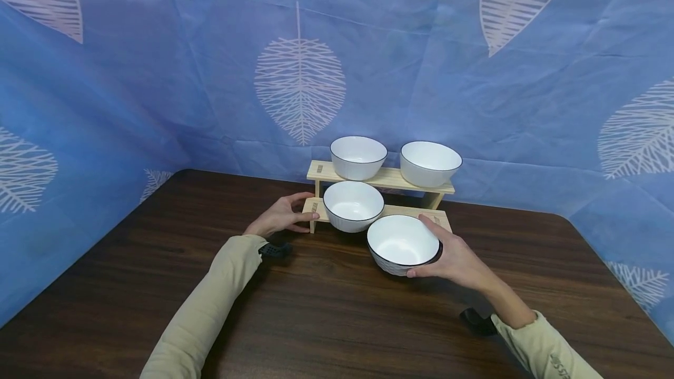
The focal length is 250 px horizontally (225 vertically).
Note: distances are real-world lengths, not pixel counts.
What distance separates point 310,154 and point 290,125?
91 millimetres

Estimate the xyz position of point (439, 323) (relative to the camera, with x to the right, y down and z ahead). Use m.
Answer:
(0.172, 0.230, 0.392)

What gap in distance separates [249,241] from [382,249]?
0.233 meters

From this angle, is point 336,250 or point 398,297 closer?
point 398,297

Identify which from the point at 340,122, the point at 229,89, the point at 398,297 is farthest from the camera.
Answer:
the point at 340,122

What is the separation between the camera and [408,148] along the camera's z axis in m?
0.492

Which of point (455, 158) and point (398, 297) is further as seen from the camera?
point (455, 158)

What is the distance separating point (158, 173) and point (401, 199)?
594 mm

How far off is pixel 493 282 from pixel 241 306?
37.6cm

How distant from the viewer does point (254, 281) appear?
0.439 metres

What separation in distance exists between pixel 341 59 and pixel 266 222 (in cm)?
33.0

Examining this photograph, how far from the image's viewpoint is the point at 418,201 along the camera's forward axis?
60.6 centimetres

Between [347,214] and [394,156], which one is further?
[394,156]

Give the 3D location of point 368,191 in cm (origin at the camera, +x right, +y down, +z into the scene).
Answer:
(7.5, 0.4, 48.1)

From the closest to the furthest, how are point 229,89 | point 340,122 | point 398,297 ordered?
1. point 398,297
2. point 229,89
3. point 340,122

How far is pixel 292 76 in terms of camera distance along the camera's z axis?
1.443ft

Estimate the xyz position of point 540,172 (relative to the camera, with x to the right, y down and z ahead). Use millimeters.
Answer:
(443, -41, 527)

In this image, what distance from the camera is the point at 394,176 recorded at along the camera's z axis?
518 millimetres

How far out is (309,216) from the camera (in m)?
0.487

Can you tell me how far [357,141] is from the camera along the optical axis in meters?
0.614

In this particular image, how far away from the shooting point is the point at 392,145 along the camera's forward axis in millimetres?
537

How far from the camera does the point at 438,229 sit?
1.307 ft

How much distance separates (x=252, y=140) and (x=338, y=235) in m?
0.304
